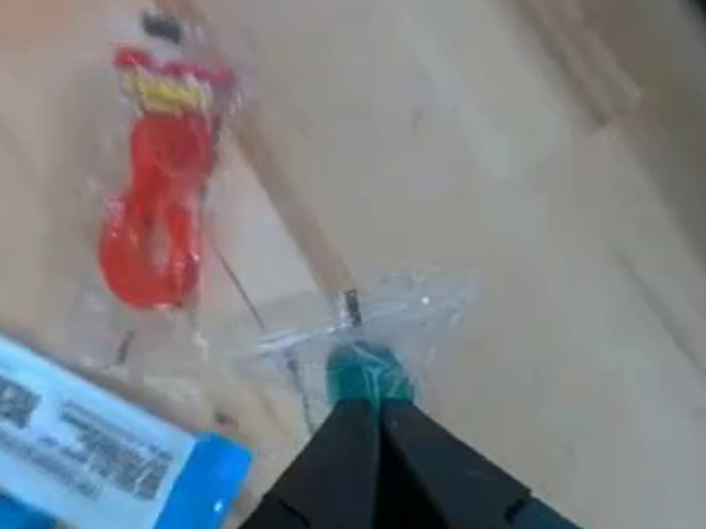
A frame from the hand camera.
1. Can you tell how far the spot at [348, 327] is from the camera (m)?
0.168 m.
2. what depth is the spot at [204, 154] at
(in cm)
16.4 cm.
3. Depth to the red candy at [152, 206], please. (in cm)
16.8 cm.
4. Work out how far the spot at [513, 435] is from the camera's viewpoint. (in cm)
16.4 cm.
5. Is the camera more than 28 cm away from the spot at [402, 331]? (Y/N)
N.
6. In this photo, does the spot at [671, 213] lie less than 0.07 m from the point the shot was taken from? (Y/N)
N.
